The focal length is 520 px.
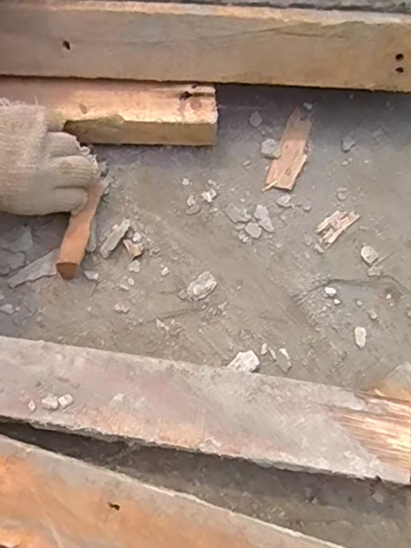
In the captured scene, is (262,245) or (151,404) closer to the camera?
(151,404)

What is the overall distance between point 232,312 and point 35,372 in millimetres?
174

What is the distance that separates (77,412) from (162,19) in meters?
0.330

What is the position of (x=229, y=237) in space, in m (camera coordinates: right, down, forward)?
(0.023, -0.034, 0.488)

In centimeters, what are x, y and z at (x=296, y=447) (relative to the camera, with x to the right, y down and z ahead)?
(6.3, 12.1, 35.6)

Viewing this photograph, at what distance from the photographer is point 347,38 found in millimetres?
451

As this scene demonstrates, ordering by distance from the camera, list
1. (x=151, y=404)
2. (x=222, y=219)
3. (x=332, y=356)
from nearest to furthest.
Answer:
(x=151, y=404), (x=332, y=356), (x=222, y=219)

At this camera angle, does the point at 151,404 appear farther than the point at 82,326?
No

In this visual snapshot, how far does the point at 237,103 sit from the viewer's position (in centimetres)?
54.1

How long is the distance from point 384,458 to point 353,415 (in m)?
0.034

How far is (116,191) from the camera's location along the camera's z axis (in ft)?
1.647

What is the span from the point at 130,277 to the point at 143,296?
2.3 cm

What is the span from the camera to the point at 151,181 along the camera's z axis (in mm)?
509

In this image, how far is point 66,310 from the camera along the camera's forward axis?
45.9cm

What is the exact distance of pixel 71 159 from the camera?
446 millimetres

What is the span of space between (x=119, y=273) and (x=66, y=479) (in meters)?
0.198

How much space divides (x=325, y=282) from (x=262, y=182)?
11.6 centimetres

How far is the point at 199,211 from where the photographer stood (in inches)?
19.55

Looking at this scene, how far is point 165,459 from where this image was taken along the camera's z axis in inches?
16.42

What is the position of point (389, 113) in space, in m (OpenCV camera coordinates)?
(0.191, -0.167, 0.541)

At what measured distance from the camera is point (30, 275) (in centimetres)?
46.6

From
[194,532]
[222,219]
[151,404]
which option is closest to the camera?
[194,532]
